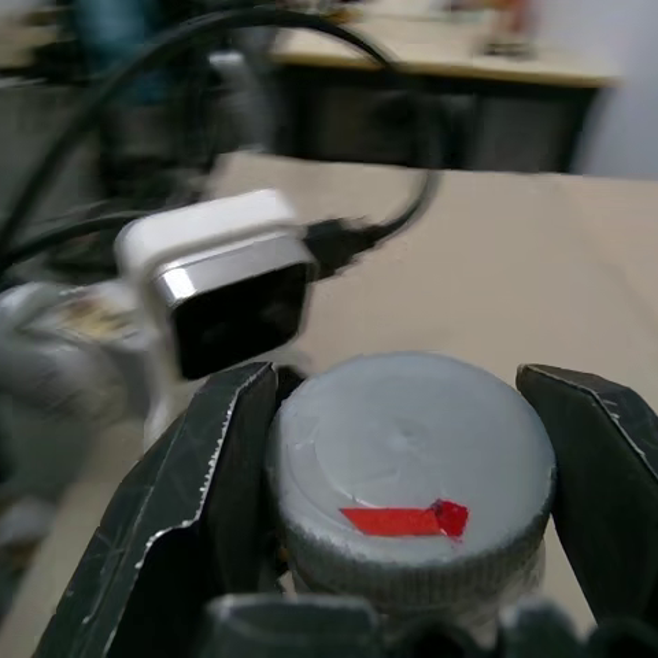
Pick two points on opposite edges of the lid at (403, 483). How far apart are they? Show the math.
Actual size ~ 4.0 cm
Opposite edges: (270, 449), (548, 521)
Apparent size = sqrt((548 - 270)**2 + (521 - 449)**2) = 287 px
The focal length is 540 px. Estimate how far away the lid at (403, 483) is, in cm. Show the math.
Distance = focal length * actual size / apparent size = 540 * 4.0 / 287 = 7.5 cm
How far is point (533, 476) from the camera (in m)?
0.08
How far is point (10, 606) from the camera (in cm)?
20.8
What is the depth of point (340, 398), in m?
0.09
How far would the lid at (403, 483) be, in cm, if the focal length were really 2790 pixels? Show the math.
Distance = focal length * actual size / apparent size = 2790 * 4.0 / 287 = 38.9 cm
